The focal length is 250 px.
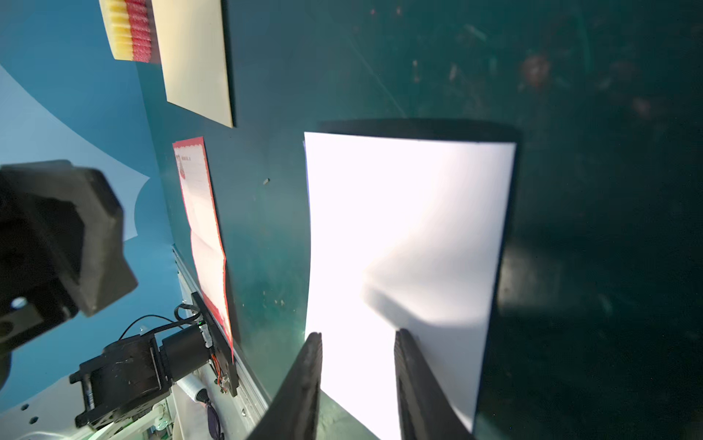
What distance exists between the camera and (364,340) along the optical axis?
0.398 ft

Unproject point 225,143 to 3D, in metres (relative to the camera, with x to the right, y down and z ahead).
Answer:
(-0.104, -0.048, 0.202)

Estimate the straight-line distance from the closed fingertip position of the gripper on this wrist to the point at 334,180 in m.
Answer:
0.065

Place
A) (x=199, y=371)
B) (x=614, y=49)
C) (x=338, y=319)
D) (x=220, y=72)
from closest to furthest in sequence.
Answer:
1. (x=614, y=49)
2. (x=338, y=319)
3. (x=220, y=72)
4. (x=199, y=371)

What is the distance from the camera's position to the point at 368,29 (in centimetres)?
8.5

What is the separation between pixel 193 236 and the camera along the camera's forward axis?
368 mm

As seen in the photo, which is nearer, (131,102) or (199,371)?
(131,102)

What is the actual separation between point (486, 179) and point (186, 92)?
28.7 cm

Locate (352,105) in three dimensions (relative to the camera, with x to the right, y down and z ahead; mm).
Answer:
(0, -37, 97)

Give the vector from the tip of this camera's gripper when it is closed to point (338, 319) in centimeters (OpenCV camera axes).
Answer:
(-0.8, 0.6, 3.9)

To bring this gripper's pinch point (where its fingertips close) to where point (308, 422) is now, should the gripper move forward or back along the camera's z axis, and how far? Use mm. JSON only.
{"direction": "back", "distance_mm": 20}

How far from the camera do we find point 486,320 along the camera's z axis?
0.076 m

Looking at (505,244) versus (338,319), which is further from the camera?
(338,319)

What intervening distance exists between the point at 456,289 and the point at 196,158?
28.8 centimetres

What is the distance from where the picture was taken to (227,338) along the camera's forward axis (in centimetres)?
32.5

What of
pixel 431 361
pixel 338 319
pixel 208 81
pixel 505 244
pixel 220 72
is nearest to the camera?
pixel 505 244

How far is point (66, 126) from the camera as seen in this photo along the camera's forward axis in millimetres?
441

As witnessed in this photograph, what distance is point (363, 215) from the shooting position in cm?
10.5

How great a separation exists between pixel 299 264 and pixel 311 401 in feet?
0.273

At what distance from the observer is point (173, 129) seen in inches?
12.94

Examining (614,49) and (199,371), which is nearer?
(614,49)

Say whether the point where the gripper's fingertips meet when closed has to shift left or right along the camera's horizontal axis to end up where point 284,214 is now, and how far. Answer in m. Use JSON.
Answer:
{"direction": "left", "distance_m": 0.043}

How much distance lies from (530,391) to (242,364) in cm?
33.2

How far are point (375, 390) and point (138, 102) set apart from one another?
628 mm

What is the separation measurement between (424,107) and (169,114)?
385 mm

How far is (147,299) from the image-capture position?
23.34 inches

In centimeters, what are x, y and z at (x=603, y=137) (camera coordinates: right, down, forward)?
(5.2, -1.3, 5.1)
